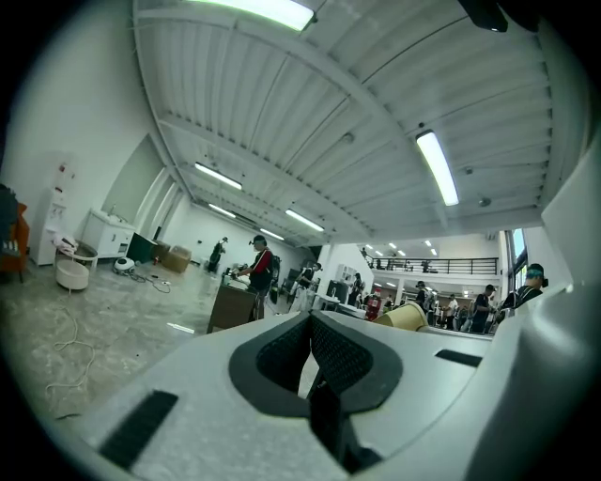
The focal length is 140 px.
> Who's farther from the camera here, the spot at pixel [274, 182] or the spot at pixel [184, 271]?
spot at pixel [184, 271]
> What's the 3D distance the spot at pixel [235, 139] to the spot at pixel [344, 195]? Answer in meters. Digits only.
2.3
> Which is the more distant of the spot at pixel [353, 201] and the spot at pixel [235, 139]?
spot at pixel [353, 201]
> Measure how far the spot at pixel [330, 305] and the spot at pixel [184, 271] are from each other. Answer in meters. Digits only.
4.6
